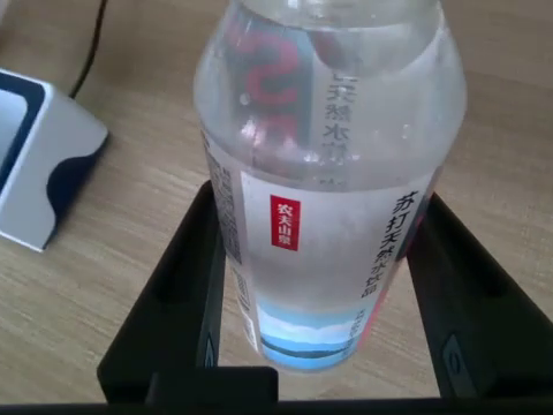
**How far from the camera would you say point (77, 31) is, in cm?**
39.3cm

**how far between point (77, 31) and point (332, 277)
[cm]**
42.3cm

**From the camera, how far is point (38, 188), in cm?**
27.4cm

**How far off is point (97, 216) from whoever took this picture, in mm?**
309mm

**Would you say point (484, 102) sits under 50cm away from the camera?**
yes

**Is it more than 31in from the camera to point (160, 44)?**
no

